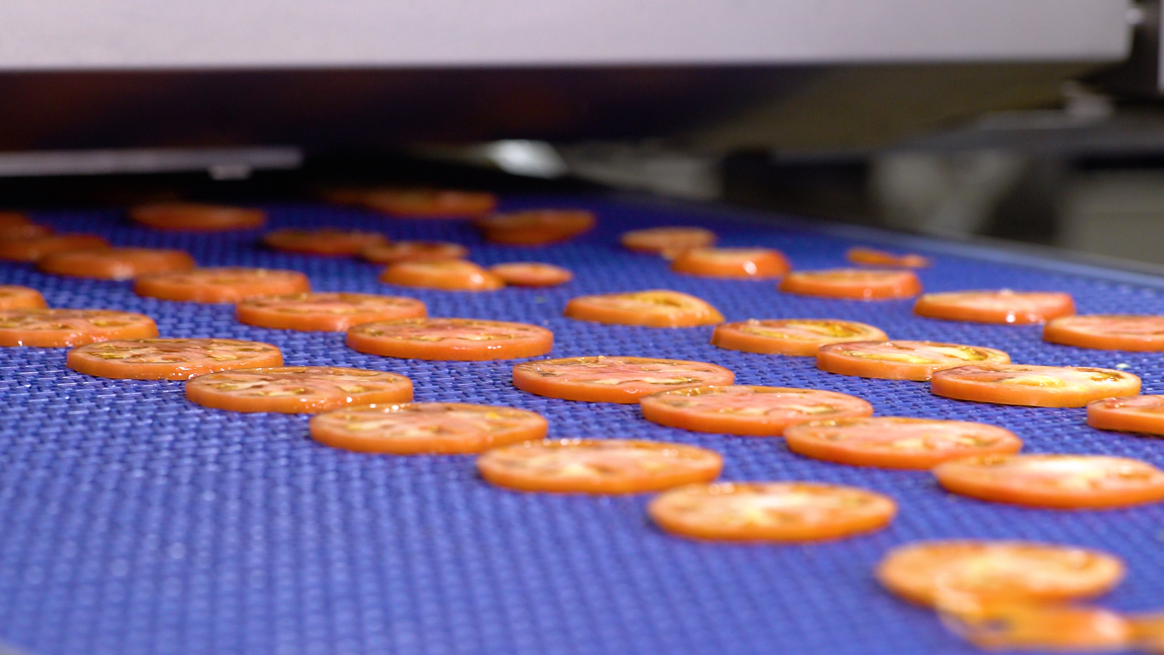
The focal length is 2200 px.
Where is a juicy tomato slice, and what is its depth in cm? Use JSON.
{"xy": [998, 572], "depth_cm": 53.1}
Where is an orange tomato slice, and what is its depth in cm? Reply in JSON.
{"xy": [596, 465], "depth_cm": 61.3}
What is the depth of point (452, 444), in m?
0.65
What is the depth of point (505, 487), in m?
0.61
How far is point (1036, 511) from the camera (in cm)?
59.3
